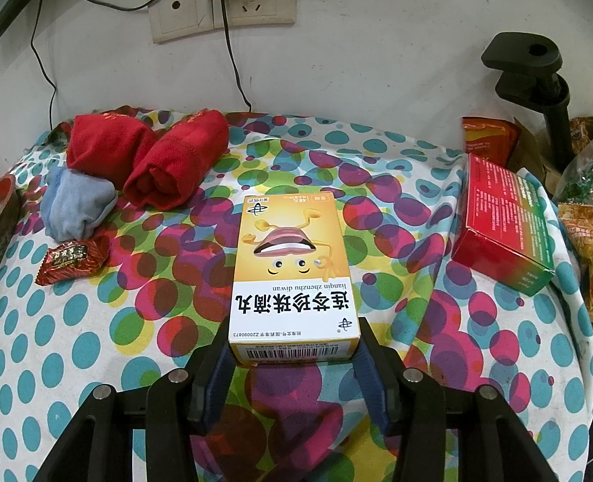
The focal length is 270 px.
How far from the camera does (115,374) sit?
0.343 feet

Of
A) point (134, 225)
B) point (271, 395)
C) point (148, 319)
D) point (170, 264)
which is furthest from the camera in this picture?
point (134, 225)

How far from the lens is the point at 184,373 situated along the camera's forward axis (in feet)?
0.240

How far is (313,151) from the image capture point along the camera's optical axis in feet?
0.718

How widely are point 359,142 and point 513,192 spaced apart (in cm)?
15.2

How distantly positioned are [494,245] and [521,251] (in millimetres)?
21

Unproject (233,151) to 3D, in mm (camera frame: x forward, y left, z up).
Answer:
(239, 59, 85)

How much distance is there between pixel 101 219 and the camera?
0.558 feet

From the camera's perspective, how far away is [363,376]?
8.7 cm

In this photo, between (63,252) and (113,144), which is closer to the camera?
(63,252)

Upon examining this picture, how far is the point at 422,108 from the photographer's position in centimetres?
23.9

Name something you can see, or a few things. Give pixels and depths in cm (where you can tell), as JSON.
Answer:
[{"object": "yellow medicine box", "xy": [291, 274], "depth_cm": 11.3}, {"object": "polka-dot worktop", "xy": [33, 374]}]

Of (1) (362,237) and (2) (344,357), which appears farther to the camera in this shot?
(1) (362,237)

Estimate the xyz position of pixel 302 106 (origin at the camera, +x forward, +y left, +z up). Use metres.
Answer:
(0.269, -0.007, 0.148)

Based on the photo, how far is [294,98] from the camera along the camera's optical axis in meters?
0.264

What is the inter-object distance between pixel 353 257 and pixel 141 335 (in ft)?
0.422

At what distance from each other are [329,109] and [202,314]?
24.1 centimetres

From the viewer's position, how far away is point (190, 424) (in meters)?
0.058
